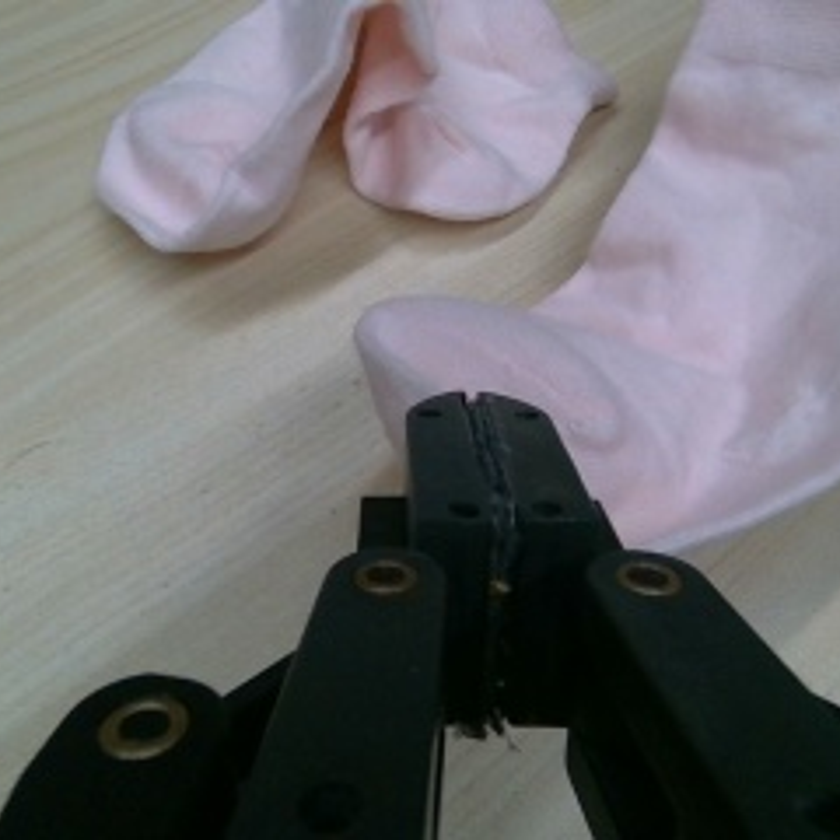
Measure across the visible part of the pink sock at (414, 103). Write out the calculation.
Actual size ≈ 12.7 cm
Edges: (111, 141), (608, 80)
Apparent size = √((608 - 111)² + (141 - 80)²) = 501 px
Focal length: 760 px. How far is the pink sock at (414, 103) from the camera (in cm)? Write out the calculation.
Depth = focal length · actual size / apparent size = 760 · 12.7 / 501 = 19.3 cm
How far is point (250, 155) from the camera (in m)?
0.16
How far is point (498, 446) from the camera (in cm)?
8.8
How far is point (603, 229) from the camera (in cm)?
17.2
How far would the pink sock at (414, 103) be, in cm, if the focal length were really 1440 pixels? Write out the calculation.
Depth = focal length · actual size / apparent size = 1440 · 12.7 / 501 = 36.5 cm
